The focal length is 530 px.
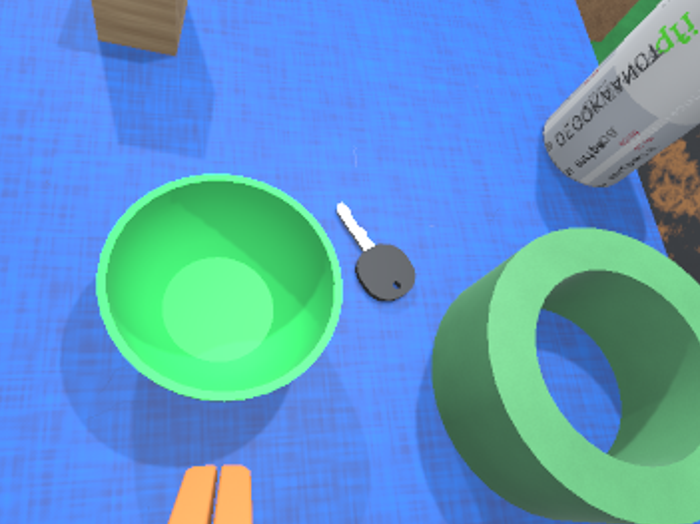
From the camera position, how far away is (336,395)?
22.4 cm

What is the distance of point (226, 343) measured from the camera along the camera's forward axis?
0.704ft

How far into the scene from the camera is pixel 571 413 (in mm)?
254

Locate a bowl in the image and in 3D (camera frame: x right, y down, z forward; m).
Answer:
(220,287), at (-0.057, 0.012, 0.224)

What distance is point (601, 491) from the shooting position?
189 millimetres

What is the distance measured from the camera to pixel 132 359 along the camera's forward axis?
0.170 meters

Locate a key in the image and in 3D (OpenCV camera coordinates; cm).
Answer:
(379, 263), at (1.2, 0.2, 25.2)

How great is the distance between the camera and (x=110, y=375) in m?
0.200
